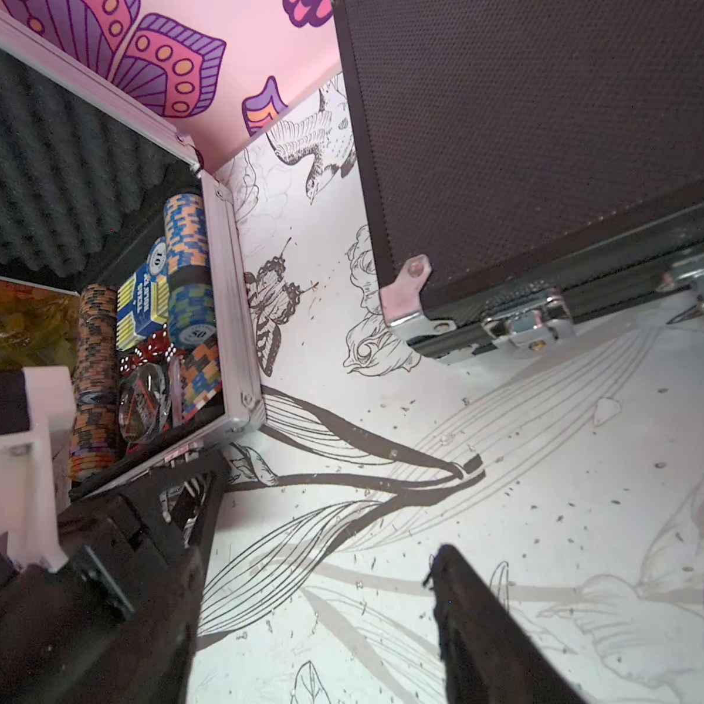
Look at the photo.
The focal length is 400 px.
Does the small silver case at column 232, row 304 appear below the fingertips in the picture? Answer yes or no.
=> no
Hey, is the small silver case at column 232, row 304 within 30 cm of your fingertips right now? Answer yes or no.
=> yes
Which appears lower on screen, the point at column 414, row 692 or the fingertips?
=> the point at column 414, row 692
